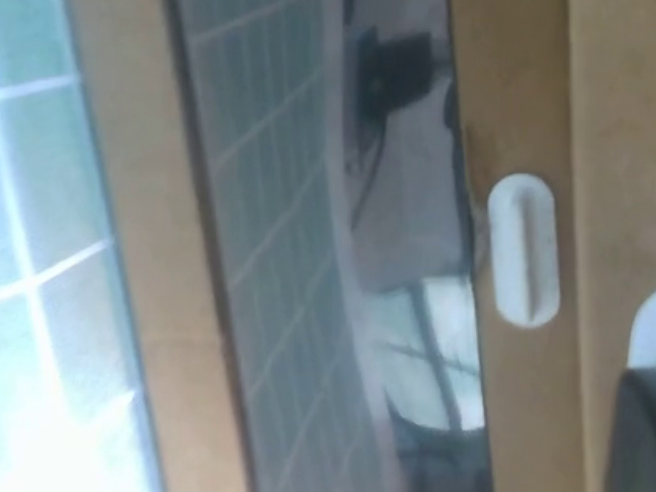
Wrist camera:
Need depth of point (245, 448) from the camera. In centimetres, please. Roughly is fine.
Around 28 centimetres

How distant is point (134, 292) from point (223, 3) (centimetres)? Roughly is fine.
Around 9 centimetres

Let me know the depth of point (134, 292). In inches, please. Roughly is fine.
Around 11 inches

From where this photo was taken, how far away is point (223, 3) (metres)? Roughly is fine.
Around 0.24 metres

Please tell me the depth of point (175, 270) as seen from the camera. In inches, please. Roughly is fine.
Around 11 inches

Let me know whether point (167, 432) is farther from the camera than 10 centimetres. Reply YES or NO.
YES

